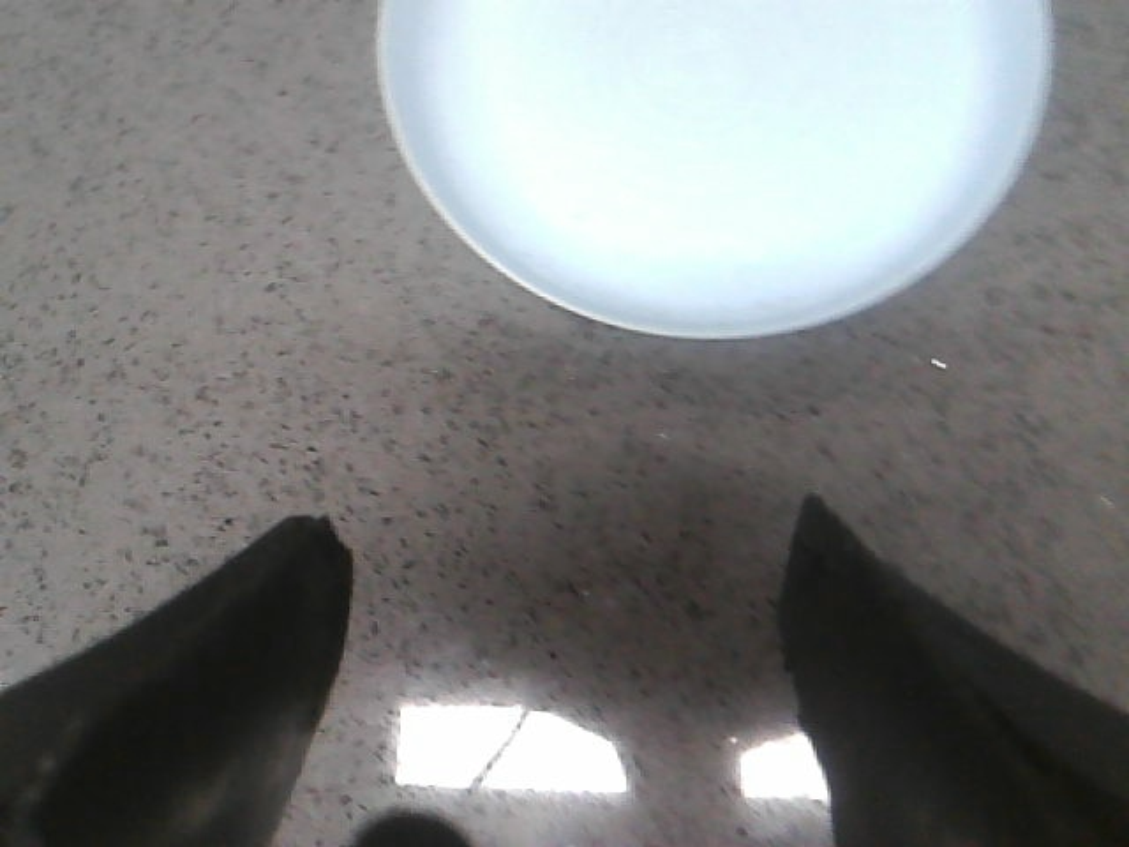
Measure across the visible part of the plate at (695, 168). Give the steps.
Actual size ~ 16.4 cm
Edge pixels: (411, 169), (1018, 169)
Size in pixels = 1018 - 411 = 607 px
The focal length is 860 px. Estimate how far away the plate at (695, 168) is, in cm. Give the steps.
Depth = focal length * actual size / size in pixels = 860 * 16.4 / 607 = 23.2 cm
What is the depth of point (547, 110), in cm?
26.9
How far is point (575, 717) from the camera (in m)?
0.225
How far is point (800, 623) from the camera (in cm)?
10.7
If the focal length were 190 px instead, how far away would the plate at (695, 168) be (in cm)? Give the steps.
Depth = focal length * actual size / size in pixels = 190 * 16.4 / 607 = 5.1 cm
